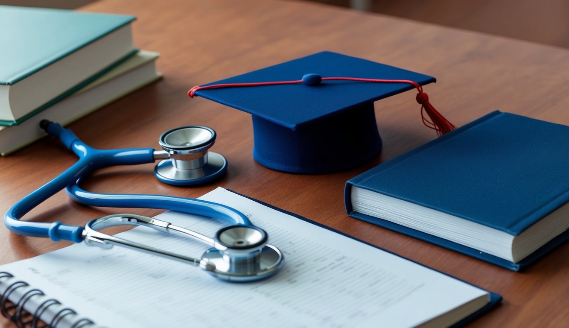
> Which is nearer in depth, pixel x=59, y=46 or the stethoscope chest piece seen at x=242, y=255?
stethoscope chest piece seen at x=242, y=255
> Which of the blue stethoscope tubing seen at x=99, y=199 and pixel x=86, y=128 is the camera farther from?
pixel x=86, y=128
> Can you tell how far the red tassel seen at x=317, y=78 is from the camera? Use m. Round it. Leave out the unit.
0.74
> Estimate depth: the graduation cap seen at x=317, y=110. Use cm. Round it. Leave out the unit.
69
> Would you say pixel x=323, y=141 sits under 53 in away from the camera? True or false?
True
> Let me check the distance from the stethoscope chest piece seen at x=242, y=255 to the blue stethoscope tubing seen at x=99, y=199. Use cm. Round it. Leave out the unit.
15
